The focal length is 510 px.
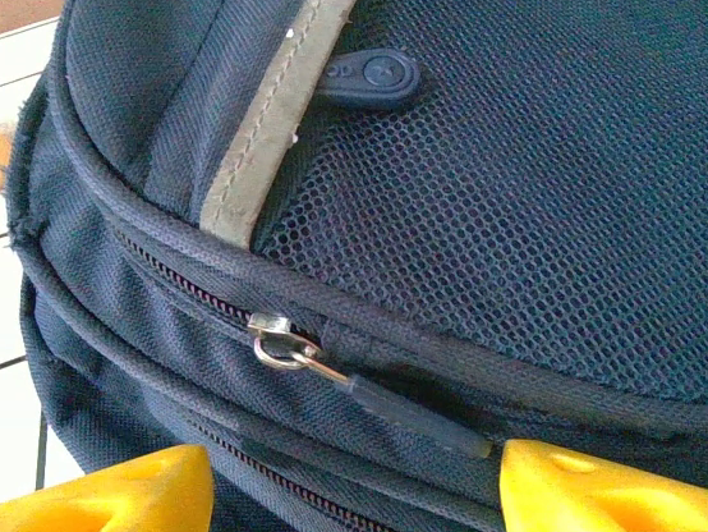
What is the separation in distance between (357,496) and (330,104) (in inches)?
3.06

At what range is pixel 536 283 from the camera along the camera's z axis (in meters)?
0.09

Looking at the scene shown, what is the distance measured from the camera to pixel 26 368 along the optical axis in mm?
238

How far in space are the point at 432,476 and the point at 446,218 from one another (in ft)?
0.16

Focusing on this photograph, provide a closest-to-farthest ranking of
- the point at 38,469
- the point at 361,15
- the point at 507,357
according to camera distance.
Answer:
the point at 507,357 → the point at 361,15 → the point at 38,469

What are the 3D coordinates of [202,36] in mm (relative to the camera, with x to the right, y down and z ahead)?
(-32, -49, 108)

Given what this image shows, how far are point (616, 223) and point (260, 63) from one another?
0.08 metres

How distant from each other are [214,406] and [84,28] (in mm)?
80

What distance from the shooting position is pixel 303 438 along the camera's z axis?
0.10 metres

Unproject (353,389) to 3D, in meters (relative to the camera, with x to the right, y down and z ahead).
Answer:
(0.000, 0.022, 0.088)

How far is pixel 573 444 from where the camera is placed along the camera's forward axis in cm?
9.0

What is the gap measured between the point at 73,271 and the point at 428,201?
80mm

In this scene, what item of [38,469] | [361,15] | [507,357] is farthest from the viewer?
[38,469]

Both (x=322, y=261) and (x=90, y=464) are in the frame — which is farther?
(x=90, y=464)

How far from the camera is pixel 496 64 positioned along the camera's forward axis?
0.11m

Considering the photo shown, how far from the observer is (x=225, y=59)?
103 millimetres

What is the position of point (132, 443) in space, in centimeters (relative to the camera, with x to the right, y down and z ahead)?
(-5.4, 4.3, 11.9)

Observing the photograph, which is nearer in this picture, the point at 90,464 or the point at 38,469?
the point at 90,464

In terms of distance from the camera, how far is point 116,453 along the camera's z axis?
0.382ft

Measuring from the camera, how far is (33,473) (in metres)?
0.20

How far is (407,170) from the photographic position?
99 mm

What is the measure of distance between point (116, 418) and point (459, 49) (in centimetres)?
11.9

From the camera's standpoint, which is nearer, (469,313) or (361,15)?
(469,313)
